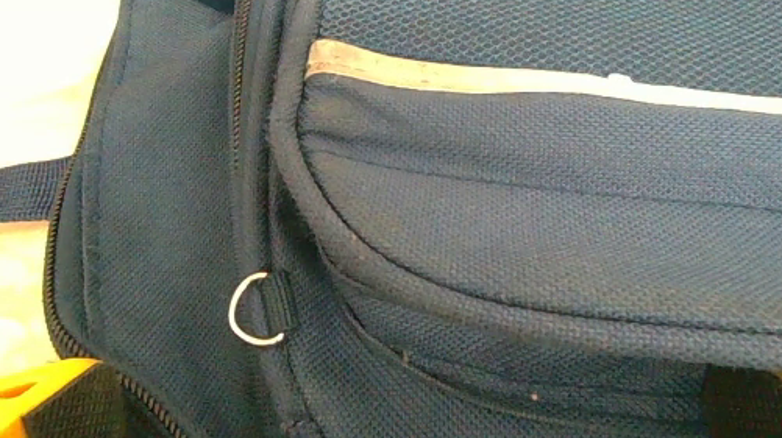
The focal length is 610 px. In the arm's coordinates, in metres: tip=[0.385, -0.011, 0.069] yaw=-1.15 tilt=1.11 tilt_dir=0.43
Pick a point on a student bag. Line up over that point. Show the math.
Student bag: pixel (581, 175)
Going straight down, the gripper lands at: (407, 402)
Offset right in the image ≈ 0.031 m
Offset up in the image ≈ 0.032 m
Image right, in the arm's axes = (cos(yaw), sin(yaw)) = (cos(-1.15), sin(-1.15)) = (0.408, -0.913)
Image up, in the arm's axes = (-sin(yaw), cos(yaw)) = (0.913, 0.408)
Move = offset right · image right + offset up · image up = 0.031 · (0.408, -0.913) + 0.032 · (0.913, 0.408) = (0.042, -0.015) m
Goal = tip + move = (0.385, -0.011) + (0.042, -0.015) = (0.427, -0.026) m
Length of the move = √(0.042² + (-0.015)²) = 0.045 m
Lined up to begin with (within 0.02 m)? 0.045 ≥ 0.02, so no
